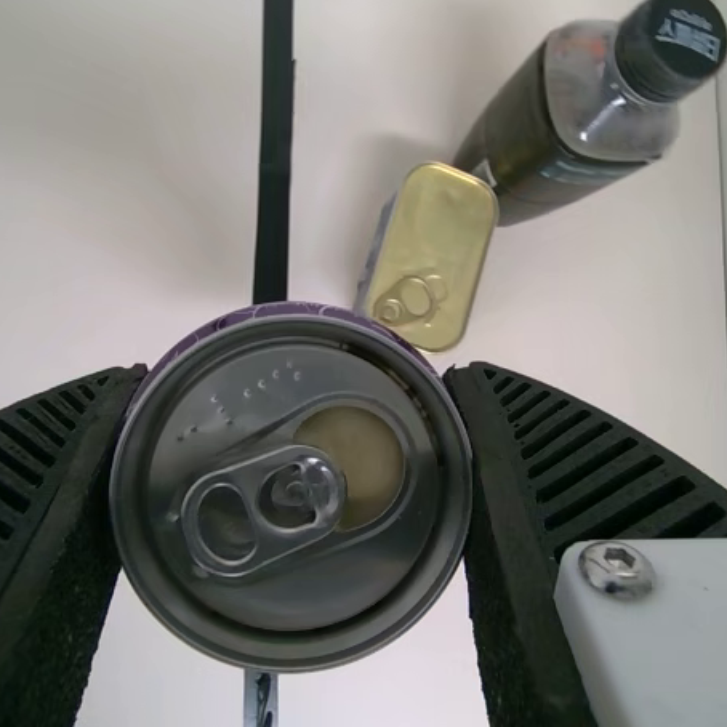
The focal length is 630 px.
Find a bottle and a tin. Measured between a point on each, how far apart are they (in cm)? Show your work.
Bottle: at (553, 135), depth ≈ 27.9 cm
Tin: at (433, 255), depth ≈ 33.3 cm
Difference across the image ≈ 6.5 cm
Depth difference = 33.3 - 27.9 = 5.4 cm
Straight-line distance = sqrt(difference across the image^2 + depth difference^2) = sqrt(6.5^2 + 5.4^2) = 8.5 cm
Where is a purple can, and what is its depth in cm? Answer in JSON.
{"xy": [297, 489], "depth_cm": 9.3}
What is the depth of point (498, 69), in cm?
40.7
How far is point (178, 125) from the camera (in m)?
0.357
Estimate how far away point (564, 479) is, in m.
0.085
